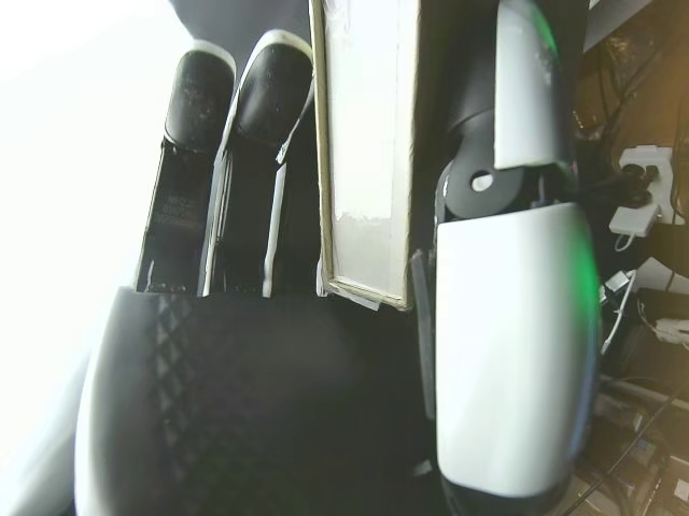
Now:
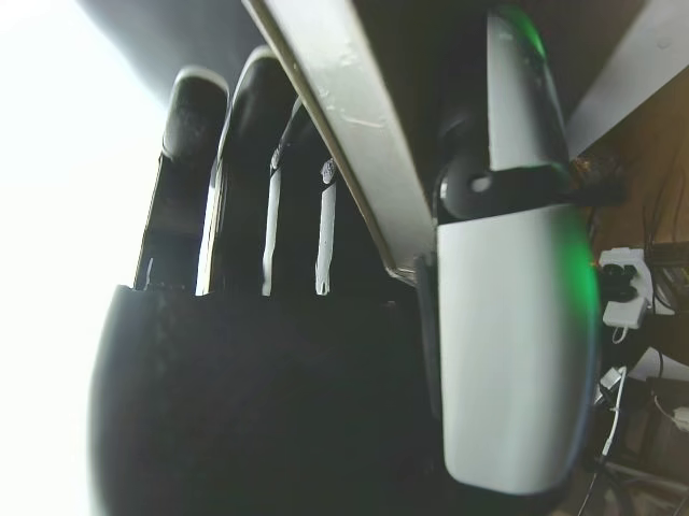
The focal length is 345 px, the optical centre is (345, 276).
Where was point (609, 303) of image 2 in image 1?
[619, 209]
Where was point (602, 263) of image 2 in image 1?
[622, 164]
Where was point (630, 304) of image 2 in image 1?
[641, 211]
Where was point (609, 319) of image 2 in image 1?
[616, 226]
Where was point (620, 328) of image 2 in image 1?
[626, 235]
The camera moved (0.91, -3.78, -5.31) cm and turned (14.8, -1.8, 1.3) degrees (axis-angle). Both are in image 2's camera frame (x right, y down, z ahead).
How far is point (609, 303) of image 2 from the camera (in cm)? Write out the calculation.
Same point in image 1: (619, 209)
Lens distortion: too large to triangulate
Estimated depth ≈ 79.2 cm
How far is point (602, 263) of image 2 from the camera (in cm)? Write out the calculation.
Same point in image 1: (622, 164)
Lens distortion: too large to triangulate
Estimated depth ≈ 74.7 cm
